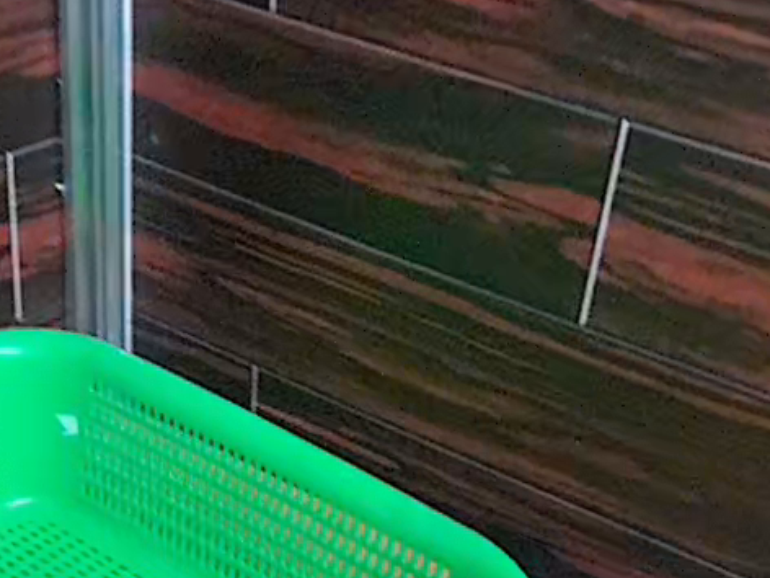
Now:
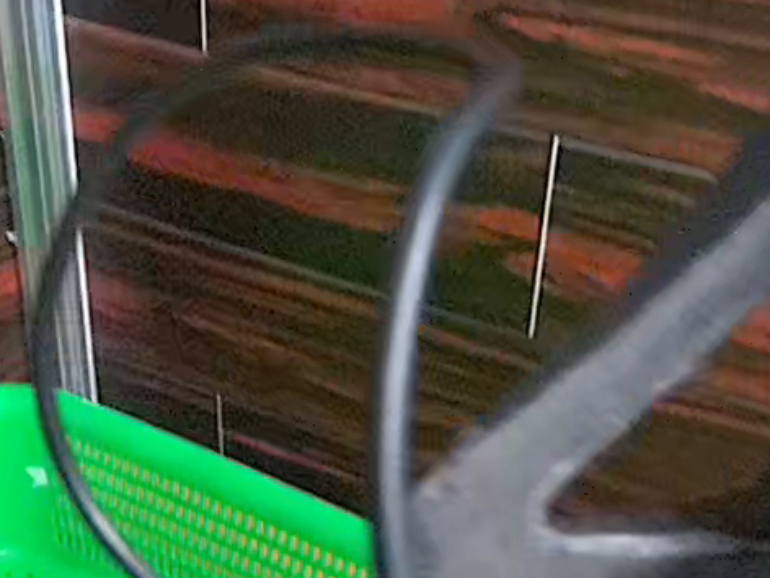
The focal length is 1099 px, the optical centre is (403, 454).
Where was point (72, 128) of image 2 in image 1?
[131, 82]
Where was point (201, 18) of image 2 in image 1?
out of view
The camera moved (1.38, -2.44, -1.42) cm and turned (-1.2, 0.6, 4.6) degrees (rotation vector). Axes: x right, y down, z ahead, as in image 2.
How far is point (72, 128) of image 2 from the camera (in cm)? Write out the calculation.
Match in image 1: (131, 82)
Lens distortion: small, but non-square pixels can throw off triangulation
Estimated depth ≈ 69.8 cm
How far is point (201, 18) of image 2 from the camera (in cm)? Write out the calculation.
Match in image 1: out of view, so can't triangulate
Estimated depth ≈ 63.0 cm
